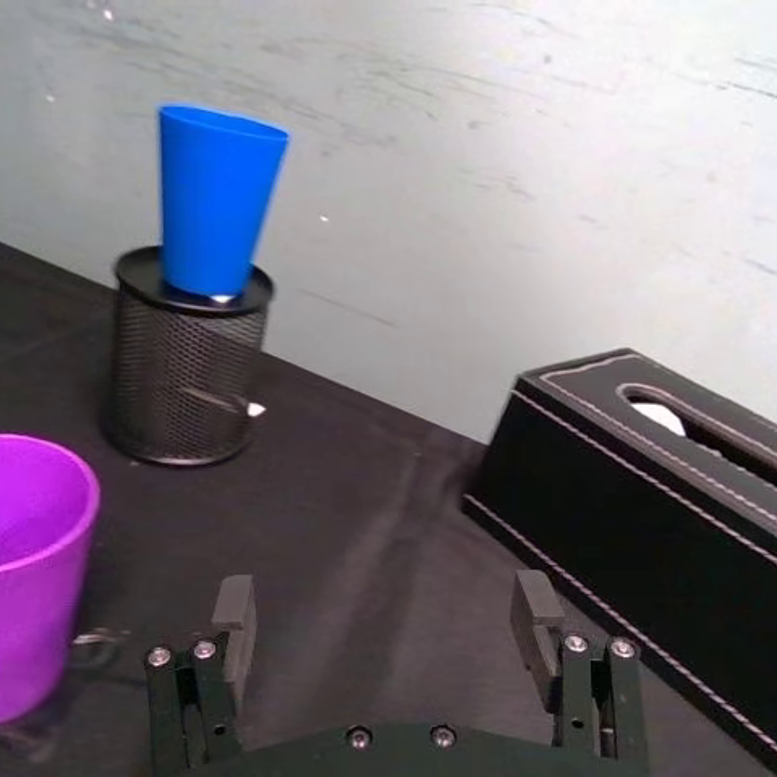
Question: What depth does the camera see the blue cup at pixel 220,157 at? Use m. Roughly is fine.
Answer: 0.28m

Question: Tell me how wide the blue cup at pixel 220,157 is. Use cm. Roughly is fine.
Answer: 5cm

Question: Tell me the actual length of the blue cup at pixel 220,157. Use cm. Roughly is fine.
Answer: 9cm

